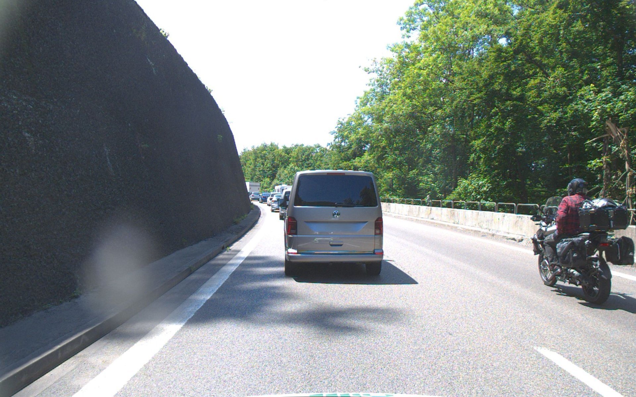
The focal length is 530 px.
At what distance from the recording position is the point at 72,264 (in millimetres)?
7283

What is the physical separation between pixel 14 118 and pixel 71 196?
4.49 feet

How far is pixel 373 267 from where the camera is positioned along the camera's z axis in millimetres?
9900

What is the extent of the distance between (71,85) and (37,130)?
1.92 m

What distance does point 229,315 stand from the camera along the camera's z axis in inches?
273

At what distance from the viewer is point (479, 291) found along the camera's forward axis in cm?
876

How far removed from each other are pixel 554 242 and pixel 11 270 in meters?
7.52

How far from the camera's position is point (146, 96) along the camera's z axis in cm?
1377

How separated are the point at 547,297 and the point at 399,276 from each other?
277 cm

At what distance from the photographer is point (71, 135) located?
27.5 ft

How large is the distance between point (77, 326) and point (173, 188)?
27.3 ft

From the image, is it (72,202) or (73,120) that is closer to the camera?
(72,202)

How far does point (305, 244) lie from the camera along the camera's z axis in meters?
9.32

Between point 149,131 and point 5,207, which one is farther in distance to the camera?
point 149,131

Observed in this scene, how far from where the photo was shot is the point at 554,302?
7975 millimetres

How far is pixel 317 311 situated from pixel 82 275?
3.32 meters

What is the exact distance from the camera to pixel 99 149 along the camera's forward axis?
9403mm

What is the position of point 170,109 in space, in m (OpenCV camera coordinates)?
(-4.66, -2.50, 16.34)

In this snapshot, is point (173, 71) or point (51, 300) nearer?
point (51, 300)

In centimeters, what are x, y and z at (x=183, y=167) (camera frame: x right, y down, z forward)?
(-418, -80, 1599)

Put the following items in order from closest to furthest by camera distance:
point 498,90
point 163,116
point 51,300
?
1. point 51,300
2. point 163,116
3. point 498,90

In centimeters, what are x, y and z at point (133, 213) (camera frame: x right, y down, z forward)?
(-364, 34, 1026)

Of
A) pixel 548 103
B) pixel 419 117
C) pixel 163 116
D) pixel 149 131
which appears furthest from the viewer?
pixel 419 117
